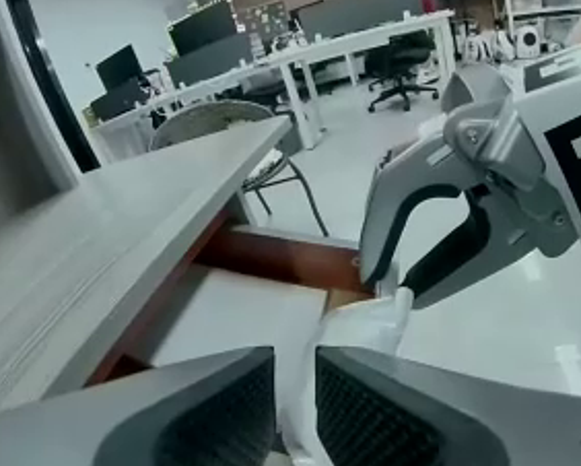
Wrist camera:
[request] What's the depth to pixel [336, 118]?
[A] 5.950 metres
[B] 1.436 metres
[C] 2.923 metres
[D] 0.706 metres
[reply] [C]
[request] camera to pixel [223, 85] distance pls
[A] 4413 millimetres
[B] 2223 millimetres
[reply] [B]
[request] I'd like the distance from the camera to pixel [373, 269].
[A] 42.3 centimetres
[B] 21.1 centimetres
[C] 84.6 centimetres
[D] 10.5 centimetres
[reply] [B]
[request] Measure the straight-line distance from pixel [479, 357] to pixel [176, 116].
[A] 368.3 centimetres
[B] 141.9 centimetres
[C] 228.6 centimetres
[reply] [B]
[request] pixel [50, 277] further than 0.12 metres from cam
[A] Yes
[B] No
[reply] [A]
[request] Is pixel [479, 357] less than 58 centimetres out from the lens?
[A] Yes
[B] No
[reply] [B]
